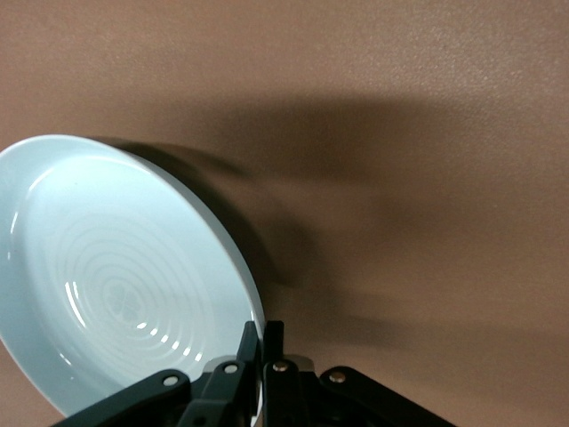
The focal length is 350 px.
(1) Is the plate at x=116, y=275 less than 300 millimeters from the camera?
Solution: yes
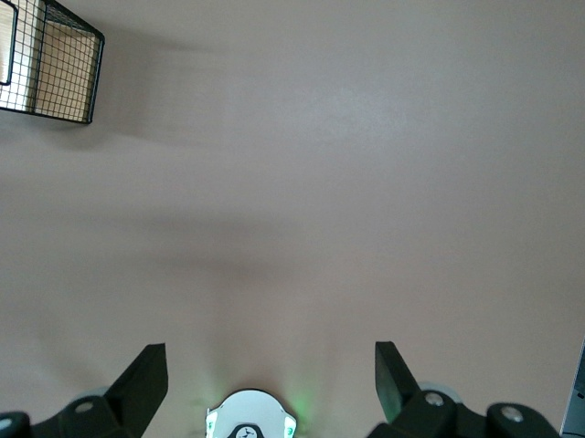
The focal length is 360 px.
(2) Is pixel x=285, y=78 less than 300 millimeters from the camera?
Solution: no
